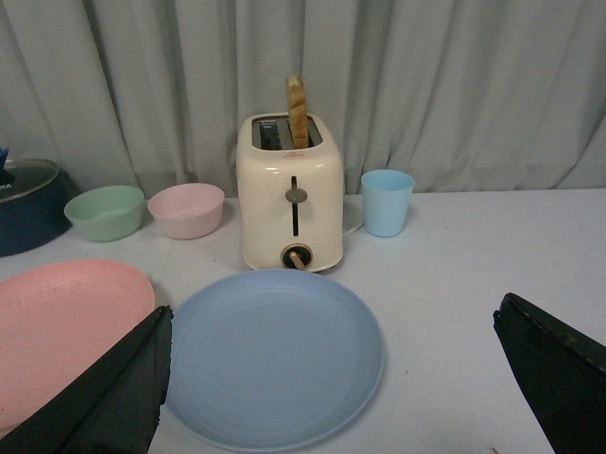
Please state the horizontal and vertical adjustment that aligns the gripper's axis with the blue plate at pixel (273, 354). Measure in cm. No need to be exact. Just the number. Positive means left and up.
[2, -26]
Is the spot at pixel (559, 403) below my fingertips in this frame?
yes
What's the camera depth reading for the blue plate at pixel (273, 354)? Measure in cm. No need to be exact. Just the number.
41
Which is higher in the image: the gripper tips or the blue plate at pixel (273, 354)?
the gripper tips
